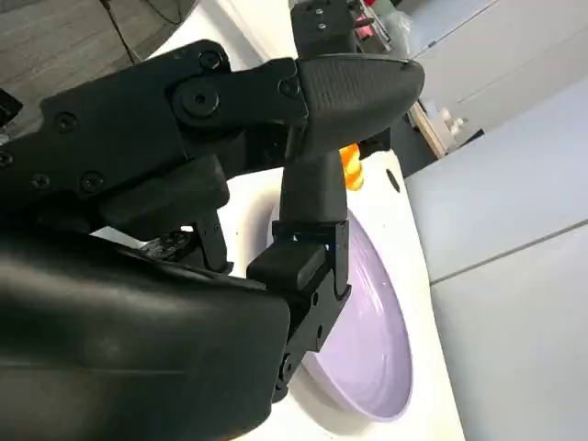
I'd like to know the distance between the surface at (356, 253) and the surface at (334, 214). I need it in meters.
about 0.316 m

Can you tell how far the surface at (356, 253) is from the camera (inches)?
about 17.0 in

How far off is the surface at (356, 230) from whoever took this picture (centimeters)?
about 42.9 cm

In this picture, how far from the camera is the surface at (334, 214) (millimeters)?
about 124 mm

